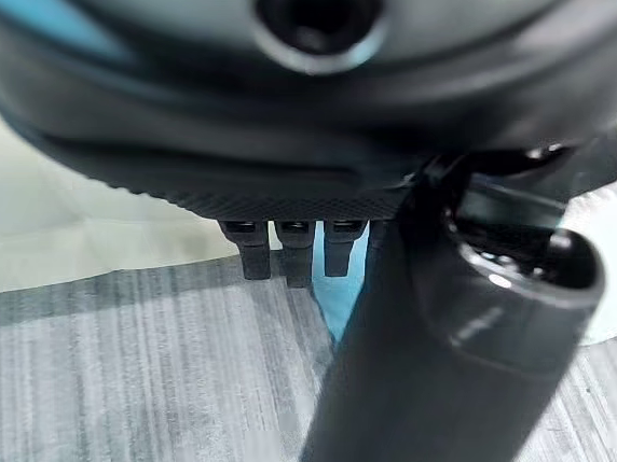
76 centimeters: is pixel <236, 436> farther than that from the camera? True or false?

False.

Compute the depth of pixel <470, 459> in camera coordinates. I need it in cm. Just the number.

6.6

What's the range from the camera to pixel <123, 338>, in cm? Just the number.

57.9

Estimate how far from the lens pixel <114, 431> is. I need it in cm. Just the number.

51.4

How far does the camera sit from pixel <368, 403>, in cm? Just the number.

7.3

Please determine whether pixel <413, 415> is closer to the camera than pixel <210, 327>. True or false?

True.

